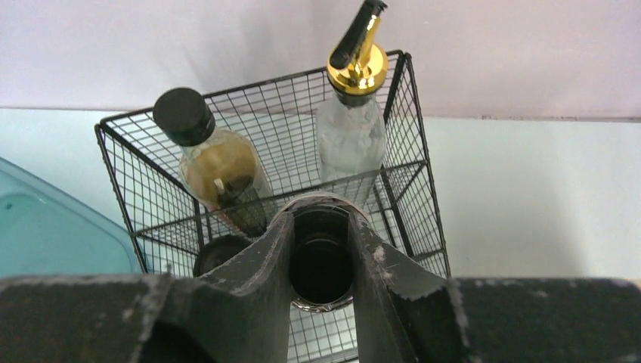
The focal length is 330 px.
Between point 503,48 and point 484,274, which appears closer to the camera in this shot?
point 503,48

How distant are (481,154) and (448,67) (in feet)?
0.493

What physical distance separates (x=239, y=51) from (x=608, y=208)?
1.808ft

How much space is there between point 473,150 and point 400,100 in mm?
211

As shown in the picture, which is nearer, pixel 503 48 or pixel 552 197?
pixel 503 48

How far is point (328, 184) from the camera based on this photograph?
278mm

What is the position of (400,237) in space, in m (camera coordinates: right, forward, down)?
(0.103, 0.434, 0.072)

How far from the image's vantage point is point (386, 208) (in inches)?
17.92

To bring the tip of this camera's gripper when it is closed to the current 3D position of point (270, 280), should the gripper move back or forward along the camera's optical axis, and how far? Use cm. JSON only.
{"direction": "back", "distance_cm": 7.5}

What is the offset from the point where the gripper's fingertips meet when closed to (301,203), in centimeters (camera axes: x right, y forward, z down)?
(-0.9, 0.0, -0.7)

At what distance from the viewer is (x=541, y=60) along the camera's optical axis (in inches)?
15.80

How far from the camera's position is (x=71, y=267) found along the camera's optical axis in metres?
0.442

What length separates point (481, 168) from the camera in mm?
483

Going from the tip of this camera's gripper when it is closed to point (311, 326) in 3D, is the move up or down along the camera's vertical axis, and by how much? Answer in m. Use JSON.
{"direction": "down", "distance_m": 0.165}

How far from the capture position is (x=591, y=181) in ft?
1.553

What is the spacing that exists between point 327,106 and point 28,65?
45.3 centimetres

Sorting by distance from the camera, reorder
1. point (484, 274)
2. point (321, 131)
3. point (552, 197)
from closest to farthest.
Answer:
point (321, 131), point (484, 274), point (552, 197)

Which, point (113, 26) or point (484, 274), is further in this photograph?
point (484, 274)

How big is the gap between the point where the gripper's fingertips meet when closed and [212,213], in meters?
0.152

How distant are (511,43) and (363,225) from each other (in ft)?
1.210

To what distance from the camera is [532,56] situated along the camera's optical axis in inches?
15.58

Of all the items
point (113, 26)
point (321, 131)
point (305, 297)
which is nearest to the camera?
point (305, 297)

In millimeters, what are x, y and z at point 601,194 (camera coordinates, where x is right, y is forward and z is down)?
(404, 467, 17)

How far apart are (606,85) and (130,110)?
71.7cm

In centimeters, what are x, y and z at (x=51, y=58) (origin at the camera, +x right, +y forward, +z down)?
(-35.1, 41.6, -16.1)

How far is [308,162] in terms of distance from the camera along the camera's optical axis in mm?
488

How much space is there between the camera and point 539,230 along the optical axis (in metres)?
0.450
